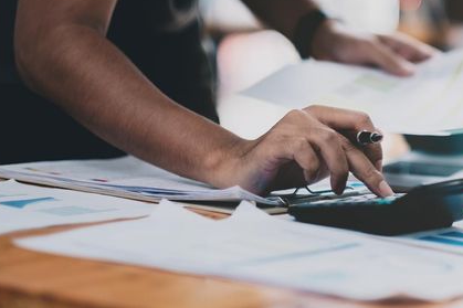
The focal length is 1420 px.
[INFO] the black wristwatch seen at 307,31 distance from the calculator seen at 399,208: 65.6 centimeters
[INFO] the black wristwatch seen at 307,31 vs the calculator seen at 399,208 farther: the black wristwatch
